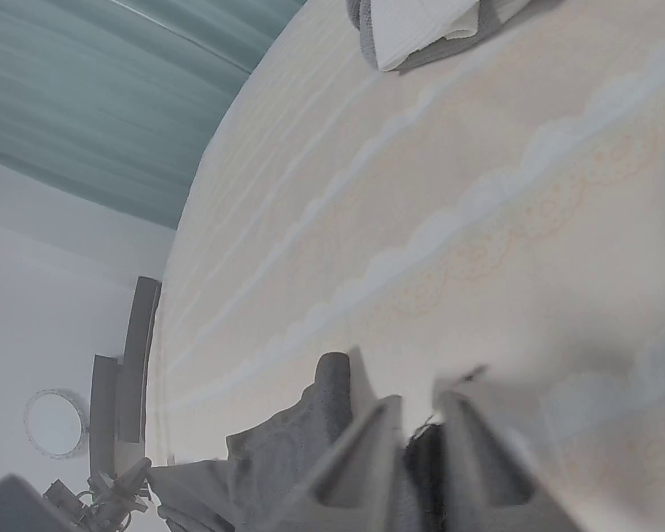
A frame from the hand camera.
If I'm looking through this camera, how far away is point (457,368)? Approximately 92 millimeters.
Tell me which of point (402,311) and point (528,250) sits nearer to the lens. Should be point (528,250).
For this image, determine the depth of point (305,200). It's roughly 221 millimeters from the lens.
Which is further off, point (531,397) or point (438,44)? That's point (438,44).
